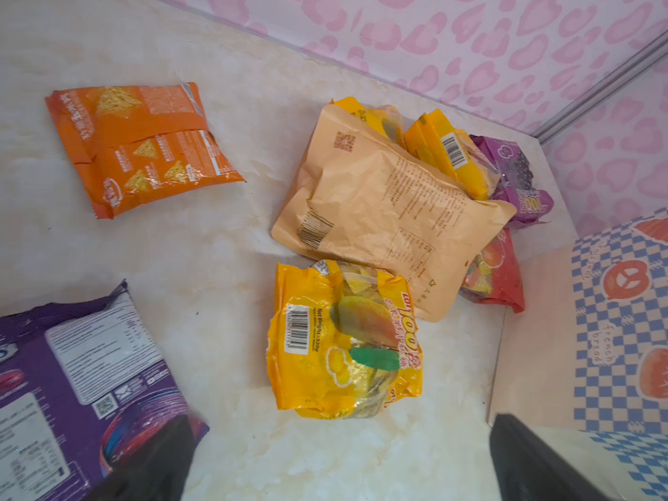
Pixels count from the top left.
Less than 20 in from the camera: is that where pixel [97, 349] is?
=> yes
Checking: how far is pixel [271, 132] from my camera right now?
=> 16.7 in
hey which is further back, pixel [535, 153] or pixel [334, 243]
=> pixel [535, 153]
